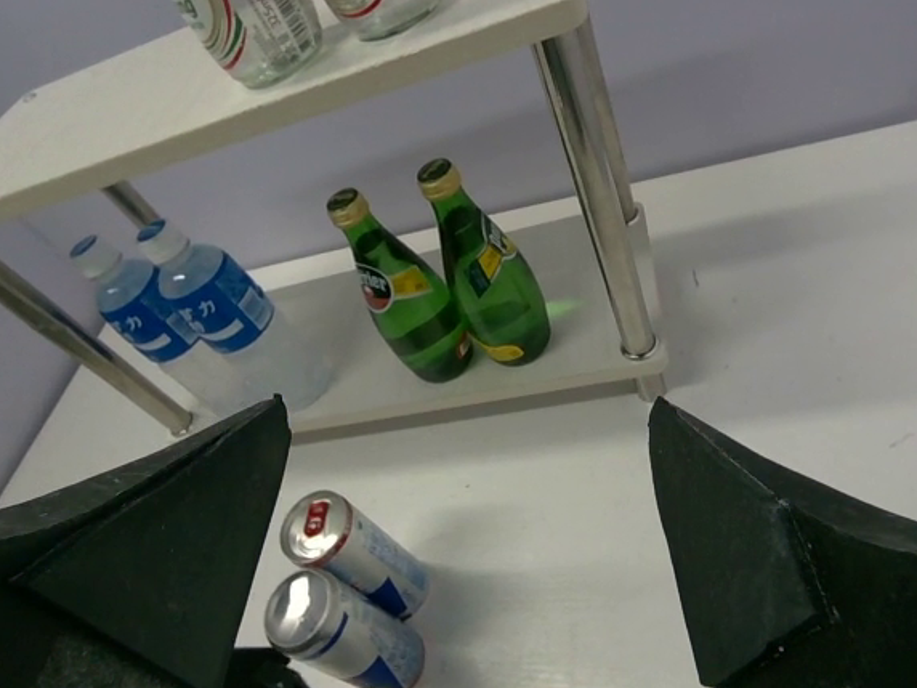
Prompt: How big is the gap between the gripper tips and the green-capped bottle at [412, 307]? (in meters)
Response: 0.343 meters

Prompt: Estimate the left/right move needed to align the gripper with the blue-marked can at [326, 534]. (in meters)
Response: left by 0.102 meters

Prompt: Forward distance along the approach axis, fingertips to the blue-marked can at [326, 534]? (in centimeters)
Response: 8.4 centimeters

